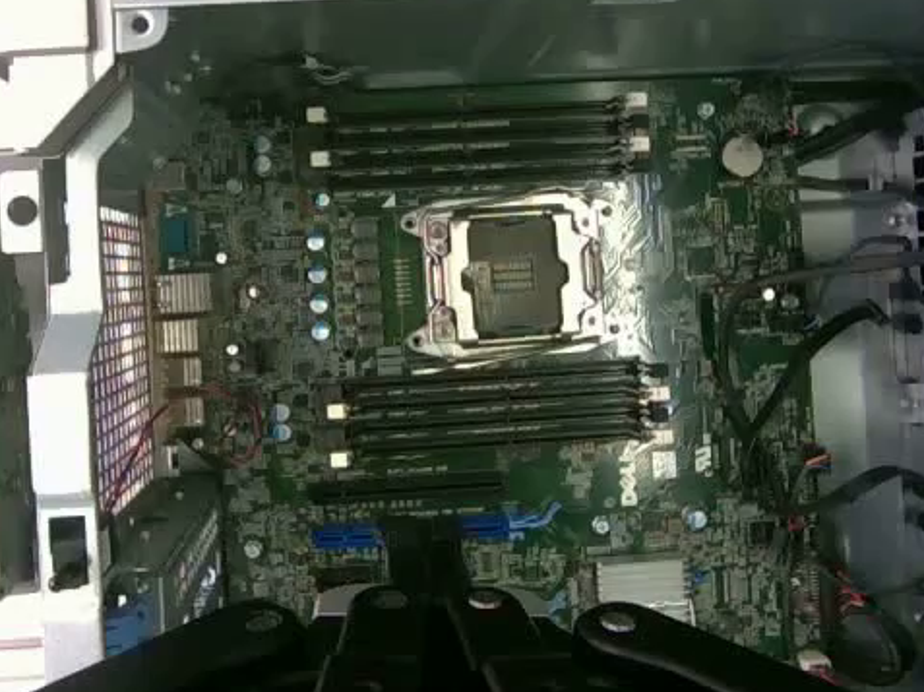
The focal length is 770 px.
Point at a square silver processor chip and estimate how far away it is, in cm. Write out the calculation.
Position in the image: (512, 262)
Edge pixels: (427, 279), (602, 270)
Size in pixels = √((602 - 427)² + (279 - 270)²) = 175 px
True size ≈ 8.3 cm
Distance = focal length · true size / size in pixels = 770 · 8.3 / 175 = 36.5 cm
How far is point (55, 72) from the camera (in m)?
0.21
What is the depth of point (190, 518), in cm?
30.7
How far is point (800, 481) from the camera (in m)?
0.36
